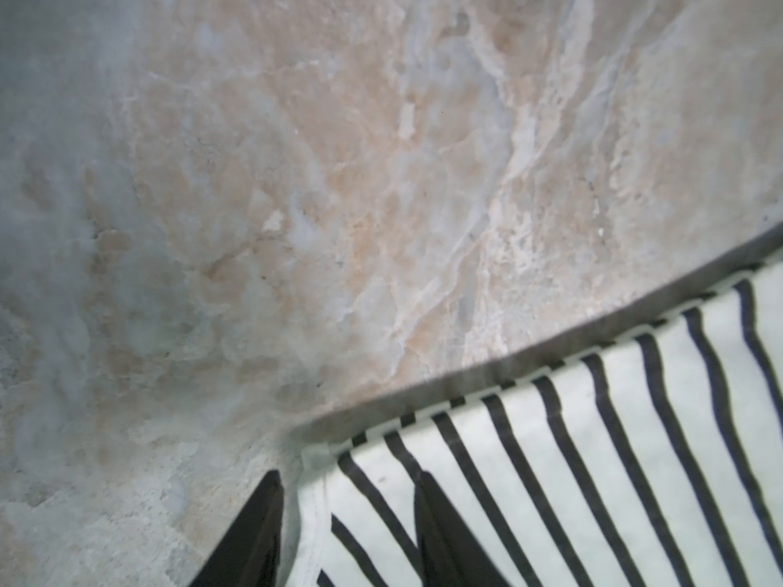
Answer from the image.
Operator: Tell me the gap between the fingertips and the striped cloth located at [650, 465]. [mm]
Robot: 122mm
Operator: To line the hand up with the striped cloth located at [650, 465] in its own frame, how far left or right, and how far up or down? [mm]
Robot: right: 115mm, then down: 28mm
